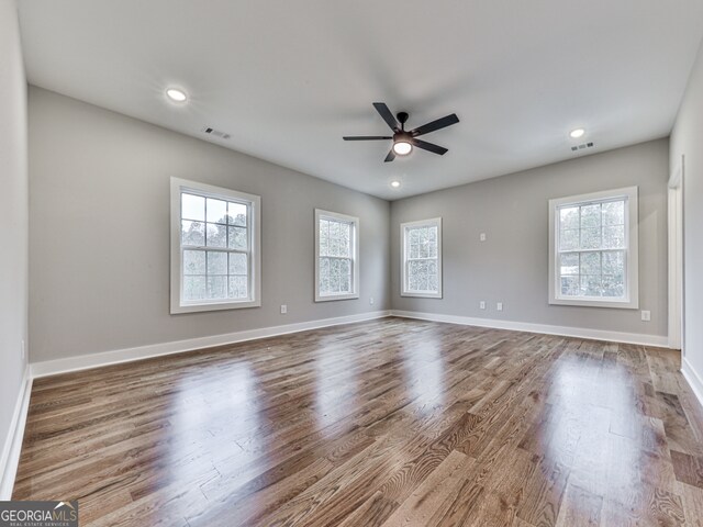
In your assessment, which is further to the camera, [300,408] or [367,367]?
[367,367]

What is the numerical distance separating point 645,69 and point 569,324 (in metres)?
3.37

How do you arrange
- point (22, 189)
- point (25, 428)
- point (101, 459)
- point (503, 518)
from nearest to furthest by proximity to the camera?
point (503, 518) → point (101, 459) → point (25, 428) → point (22, 189)

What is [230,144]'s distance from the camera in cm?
417

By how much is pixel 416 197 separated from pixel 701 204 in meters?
4.54

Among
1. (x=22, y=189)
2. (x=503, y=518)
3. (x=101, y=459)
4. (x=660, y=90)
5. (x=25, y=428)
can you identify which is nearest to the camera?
(x=503, y=518)

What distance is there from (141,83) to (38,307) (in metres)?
2.29

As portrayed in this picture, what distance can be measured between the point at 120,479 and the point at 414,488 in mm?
1358

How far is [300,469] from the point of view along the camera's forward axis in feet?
4.95

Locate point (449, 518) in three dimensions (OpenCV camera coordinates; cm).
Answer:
(38, 99, 120)

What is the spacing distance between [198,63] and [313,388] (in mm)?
2887

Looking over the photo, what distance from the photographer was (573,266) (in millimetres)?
4680

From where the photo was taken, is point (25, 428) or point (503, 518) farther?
point (25, 428)

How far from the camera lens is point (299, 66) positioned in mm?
2621

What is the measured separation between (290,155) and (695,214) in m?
4.38

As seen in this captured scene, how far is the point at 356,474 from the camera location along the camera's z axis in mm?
1465

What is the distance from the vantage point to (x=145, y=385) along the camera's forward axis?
2.63m

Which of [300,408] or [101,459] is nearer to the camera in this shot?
[101,459]

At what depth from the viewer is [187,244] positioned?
3926 mm

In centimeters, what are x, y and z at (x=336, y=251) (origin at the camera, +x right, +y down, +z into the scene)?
(-29, -22, 594)

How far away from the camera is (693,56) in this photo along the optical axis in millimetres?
2486

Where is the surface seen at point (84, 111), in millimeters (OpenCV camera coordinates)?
(-2752, -1565, 3168)

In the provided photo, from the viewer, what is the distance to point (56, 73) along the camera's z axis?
106 inches
